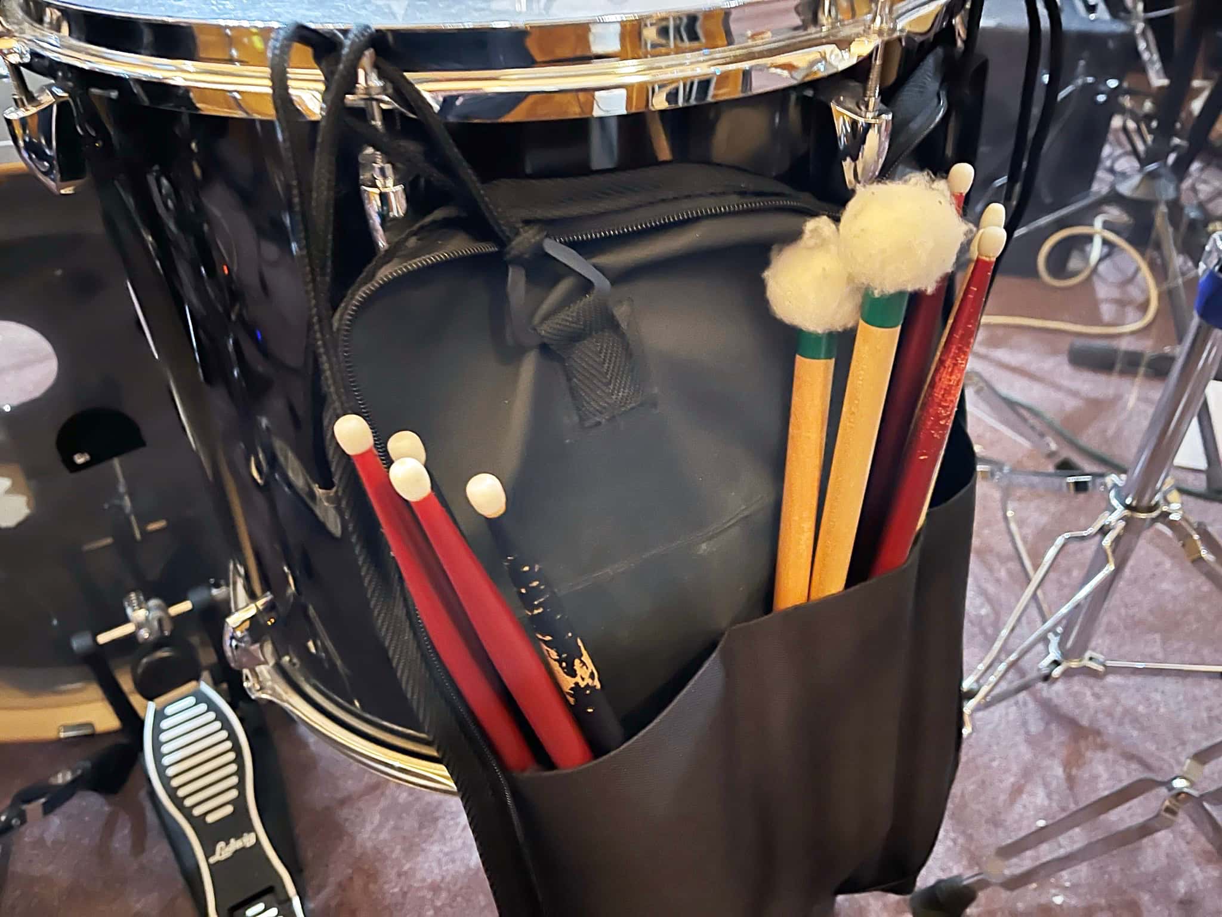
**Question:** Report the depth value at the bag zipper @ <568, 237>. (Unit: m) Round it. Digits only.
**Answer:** 0.48

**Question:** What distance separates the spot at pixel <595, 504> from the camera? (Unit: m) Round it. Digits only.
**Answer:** 0.50

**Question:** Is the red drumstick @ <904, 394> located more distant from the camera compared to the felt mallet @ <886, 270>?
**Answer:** yes

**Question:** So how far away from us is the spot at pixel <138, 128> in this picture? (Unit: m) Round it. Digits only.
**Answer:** 0.50

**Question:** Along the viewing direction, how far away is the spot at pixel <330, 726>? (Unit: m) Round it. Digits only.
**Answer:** 0.64

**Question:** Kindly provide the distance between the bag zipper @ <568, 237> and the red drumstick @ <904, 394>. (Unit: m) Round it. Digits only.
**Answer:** 0.17

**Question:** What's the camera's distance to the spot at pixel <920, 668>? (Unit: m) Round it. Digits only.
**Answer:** 0.65

